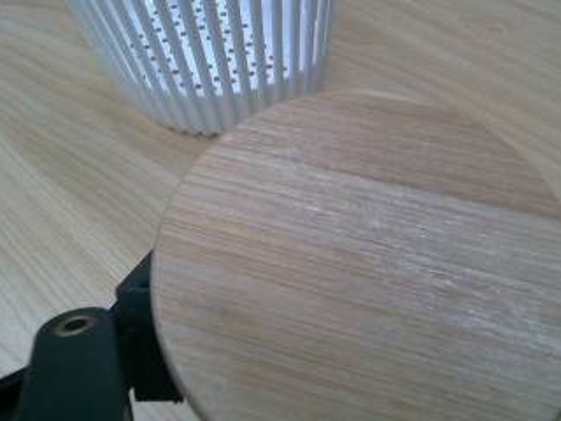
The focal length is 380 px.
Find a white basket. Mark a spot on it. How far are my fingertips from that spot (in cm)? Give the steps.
Where the fingertips would meet: at (339, 232), depth ≈ 11.2 cm
White basket: at (244, 62), depth ≈ 15.1 cm
Ahead = object depth - fingertip depth = 15.1 - 11.2 = 3.9 cm
Right of the fingertips ≈ -3.5 cm
Down from the fingertips ≈ -6.5 cm
Straight-line distance = √(ahead² + right² + down²) = √(3.9² + (-3.5)² + (-6.5)²) = 8.3 cm
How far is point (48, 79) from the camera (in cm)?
21.6
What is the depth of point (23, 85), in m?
0.21
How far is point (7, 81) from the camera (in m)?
0.21
